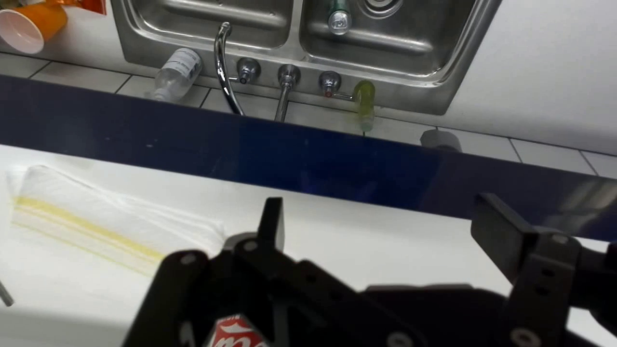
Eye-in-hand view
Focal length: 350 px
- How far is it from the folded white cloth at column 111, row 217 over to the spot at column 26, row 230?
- Approximately 7.8 cm.
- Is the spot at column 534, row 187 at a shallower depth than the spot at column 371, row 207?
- No
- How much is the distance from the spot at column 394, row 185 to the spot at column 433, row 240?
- Estimated: 4.9 cm.
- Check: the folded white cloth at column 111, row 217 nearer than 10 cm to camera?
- No
